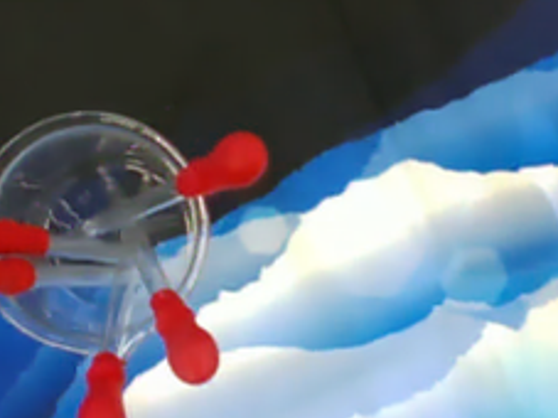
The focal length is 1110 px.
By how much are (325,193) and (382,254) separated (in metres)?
0.03

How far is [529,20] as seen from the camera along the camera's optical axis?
42.8 centimetres

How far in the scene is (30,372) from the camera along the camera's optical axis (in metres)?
0.41

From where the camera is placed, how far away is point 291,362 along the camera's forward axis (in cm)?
41.9

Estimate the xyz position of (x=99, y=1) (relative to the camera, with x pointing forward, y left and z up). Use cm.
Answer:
(41.9, 6.8, 7.9)

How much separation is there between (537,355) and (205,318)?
0.416ft

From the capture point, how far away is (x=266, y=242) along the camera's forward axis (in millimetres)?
420

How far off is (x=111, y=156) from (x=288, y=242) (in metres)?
0.10

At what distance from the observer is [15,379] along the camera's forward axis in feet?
1.35

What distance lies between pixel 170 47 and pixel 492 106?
12.5cm

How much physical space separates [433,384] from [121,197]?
14.4cm

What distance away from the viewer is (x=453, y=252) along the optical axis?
423 millimetres

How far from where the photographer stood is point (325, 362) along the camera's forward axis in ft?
1.38

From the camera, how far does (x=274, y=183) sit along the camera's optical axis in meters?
0.42

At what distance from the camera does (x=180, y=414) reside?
0.42 m

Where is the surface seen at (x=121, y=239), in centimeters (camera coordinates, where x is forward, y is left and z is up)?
(36.5, 5.2, -1.0)

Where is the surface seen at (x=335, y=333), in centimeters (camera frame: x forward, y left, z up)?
(42.0, -2.1, -4.7)

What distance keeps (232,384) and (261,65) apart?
12.2 cm
